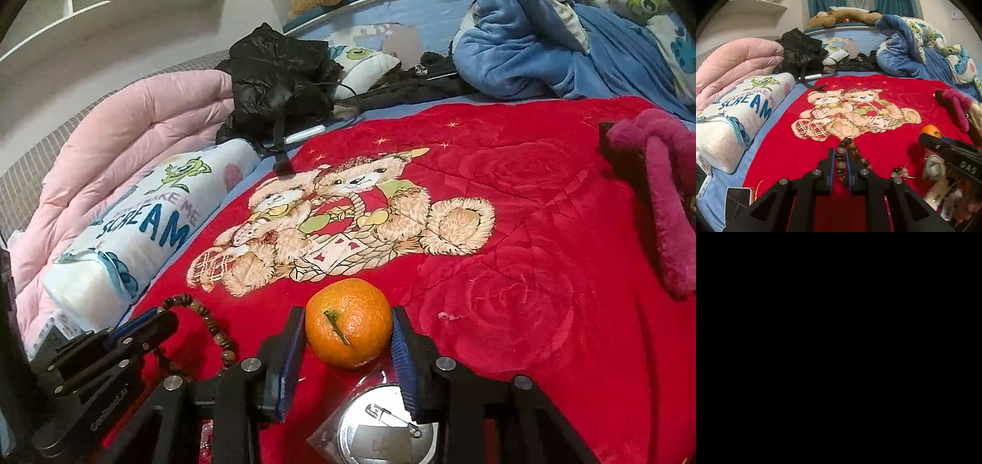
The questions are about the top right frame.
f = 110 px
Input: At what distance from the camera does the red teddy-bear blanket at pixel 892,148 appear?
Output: 177 millimeters
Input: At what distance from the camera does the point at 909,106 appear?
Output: 300 millimeters
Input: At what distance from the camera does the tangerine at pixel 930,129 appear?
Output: 123 millimeters
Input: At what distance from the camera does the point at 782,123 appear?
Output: 256 millimeters
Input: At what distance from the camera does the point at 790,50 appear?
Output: 620 millimeters
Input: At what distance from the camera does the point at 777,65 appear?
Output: 625 millimeters
